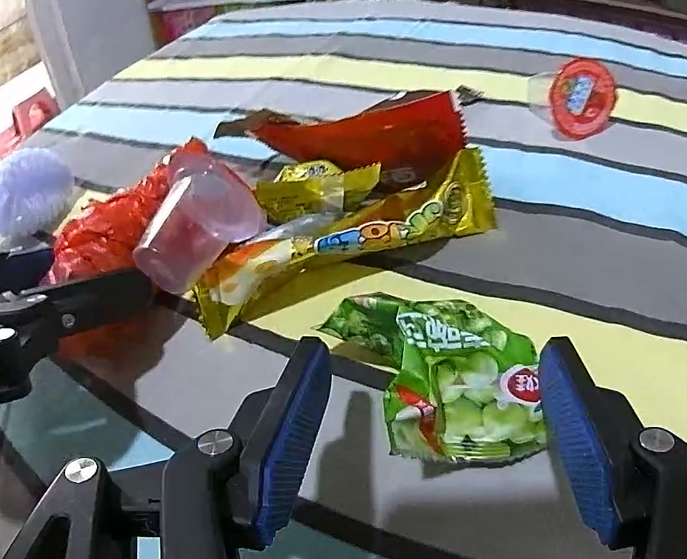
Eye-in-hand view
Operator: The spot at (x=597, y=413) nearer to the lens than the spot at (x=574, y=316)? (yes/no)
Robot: yes
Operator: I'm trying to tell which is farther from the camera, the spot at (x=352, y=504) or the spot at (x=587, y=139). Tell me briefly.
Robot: the spot at (x=587, y=139)
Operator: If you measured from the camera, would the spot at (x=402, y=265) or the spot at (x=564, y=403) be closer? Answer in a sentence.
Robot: That's the spot at (x=564, y=403).
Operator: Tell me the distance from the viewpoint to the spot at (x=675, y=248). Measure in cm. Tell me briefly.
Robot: Around 16.8 cm.
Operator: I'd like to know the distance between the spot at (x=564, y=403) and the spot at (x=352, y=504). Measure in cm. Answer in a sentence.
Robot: I get 7.1 cm.
